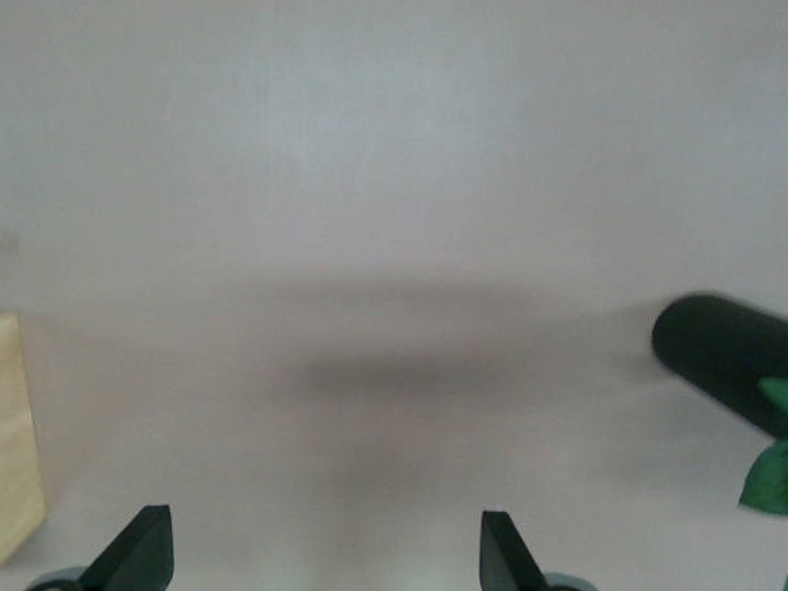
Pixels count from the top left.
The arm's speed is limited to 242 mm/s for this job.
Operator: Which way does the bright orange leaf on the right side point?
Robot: The leaf is green, not orange; its tip points down and left.
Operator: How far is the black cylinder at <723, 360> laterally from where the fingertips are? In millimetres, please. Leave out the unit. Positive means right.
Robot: 321
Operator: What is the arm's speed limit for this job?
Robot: The arm's speed limit is 242 mm/s.
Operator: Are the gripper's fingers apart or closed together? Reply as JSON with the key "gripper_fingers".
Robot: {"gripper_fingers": "apart"}
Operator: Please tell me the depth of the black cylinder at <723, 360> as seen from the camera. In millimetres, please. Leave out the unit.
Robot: 448
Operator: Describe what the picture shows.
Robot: A pale, shadowed surface is seen between two dark gripper fingers, with a dark rounded cylinder and green leaf-like shapes at the right and a light yellowish object at the left edge.
